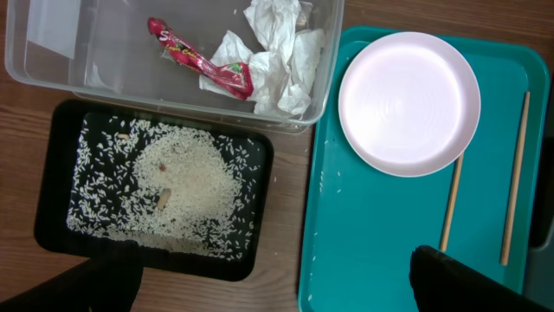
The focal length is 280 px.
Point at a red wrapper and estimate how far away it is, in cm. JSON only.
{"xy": [229, 74], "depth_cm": 34.2}
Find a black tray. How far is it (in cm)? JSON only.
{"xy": [58, 239], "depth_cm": 37.0}
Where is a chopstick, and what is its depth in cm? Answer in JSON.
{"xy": [508, 228], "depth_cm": 38.7}
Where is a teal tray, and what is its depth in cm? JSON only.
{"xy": [372, 221], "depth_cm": 38.5}
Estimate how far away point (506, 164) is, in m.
0.389
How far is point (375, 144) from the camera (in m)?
0.382
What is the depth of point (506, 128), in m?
0.388
